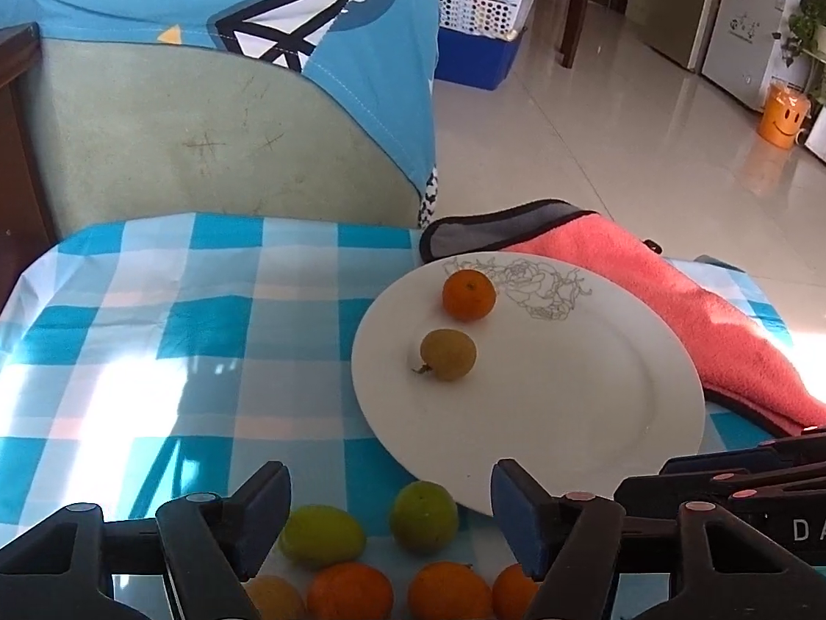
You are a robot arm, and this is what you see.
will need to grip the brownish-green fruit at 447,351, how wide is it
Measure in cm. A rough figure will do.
3 cm
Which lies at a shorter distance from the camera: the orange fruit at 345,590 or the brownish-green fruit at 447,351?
the orange fruit
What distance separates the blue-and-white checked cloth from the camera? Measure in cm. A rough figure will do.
30 cm
